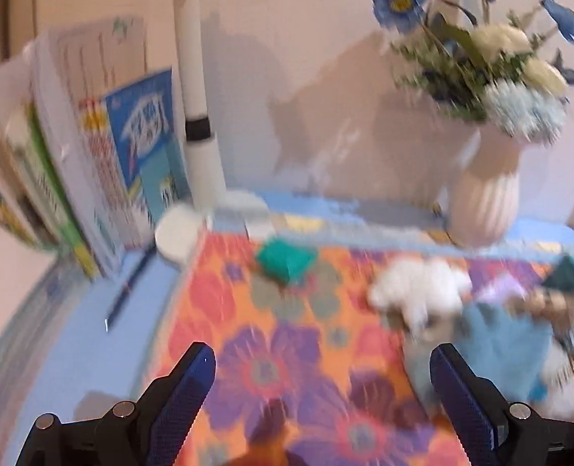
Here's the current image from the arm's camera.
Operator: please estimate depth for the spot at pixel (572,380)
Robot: It's 11.2 cm away.
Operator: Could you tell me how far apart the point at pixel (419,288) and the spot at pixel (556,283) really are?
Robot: approx 12.4 cm
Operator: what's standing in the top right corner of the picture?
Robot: it's a pale vase filled with blue and cream flowers.
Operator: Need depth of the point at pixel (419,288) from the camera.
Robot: 25.5 cm.
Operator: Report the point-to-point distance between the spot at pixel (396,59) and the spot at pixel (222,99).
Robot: Roughly 23.7 cm in a straight line.
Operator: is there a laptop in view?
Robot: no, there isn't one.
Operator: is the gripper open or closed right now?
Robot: the gripper is open, with its two fingers spread apart.
